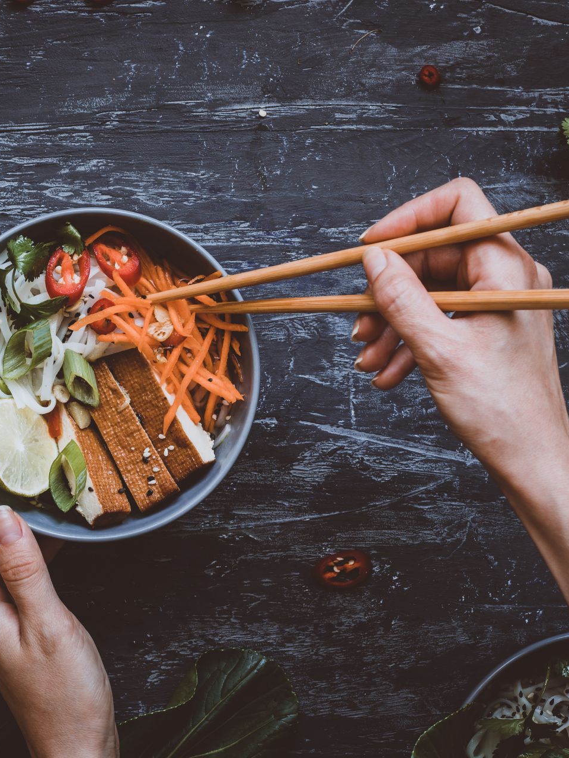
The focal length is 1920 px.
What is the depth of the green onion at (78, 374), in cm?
90.5
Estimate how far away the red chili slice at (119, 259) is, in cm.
90.7
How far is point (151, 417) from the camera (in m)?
0.91
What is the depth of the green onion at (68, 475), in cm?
89.3
